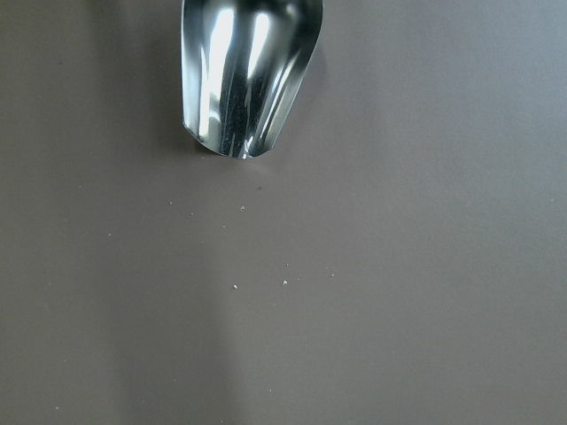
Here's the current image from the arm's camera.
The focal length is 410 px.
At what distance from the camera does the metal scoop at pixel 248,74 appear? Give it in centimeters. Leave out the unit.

29.8

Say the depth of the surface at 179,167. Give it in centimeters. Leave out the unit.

32.1

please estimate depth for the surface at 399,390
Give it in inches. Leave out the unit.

12.9

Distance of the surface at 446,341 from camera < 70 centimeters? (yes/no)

yes

